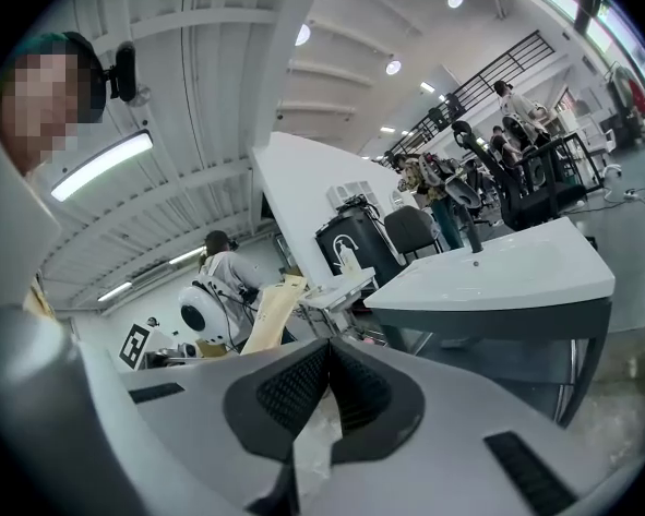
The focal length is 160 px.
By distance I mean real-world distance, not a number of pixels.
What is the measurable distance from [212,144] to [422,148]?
5938 mm

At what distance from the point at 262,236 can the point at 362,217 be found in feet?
11.245

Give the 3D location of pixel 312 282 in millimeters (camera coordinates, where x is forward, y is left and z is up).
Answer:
(1727, 104, -254)

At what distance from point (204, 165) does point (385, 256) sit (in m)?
2.572

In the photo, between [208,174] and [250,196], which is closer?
[208,174]

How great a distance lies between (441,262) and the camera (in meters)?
0.582

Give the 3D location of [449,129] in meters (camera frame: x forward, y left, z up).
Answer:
(3.370, -3.736, 3.874)

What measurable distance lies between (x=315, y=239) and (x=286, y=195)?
2.021ft

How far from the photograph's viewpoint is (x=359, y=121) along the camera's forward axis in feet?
17.690

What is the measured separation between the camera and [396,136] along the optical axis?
197.26 inches

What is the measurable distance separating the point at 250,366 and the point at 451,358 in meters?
0.765

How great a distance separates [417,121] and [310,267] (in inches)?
245.16

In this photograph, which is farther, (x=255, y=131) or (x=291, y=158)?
(x=291, y=158)

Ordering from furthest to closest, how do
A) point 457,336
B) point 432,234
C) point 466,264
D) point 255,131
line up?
point 255,131 → point 432,234 → point 466,264 → point 457,336

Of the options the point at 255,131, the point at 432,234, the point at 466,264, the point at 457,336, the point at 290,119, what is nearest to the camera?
the point at 457,336

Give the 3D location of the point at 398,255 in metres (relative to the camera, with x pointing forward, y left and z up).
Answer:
(1.645, -0.810, 0.022)

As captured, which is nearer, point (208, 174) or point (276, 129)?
point (208, 174)

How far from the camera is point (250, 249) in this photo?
4055mm

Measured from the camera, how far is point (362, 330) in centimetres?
141.7

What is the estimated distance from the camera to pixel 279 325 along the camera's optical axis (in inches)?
7.15

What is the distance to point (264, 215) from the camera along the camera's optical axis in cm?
383.3

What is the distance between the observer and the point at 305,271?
5.845ft

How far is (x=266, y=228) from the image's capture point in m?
4.219
